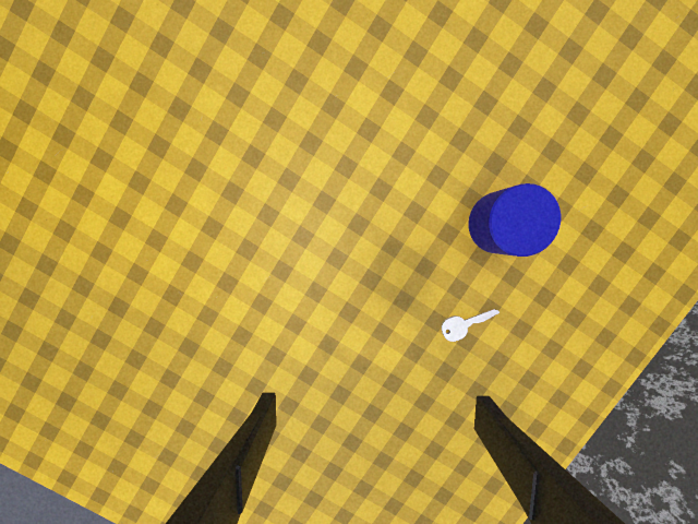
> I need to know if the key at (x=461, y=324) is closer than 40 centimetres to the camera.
yes
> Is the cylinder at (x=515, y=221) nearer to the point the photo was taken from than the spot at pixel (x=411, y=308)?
yes
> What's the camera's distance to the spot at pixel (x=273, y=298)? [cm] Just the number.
20.4
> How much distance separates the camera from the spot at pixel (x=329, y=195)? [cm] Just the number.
19.6
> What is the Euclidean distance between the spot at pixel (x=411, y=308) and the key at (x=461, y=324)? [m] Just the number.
0.042
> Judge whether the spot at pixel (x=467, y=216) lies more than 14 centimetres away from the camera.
yes
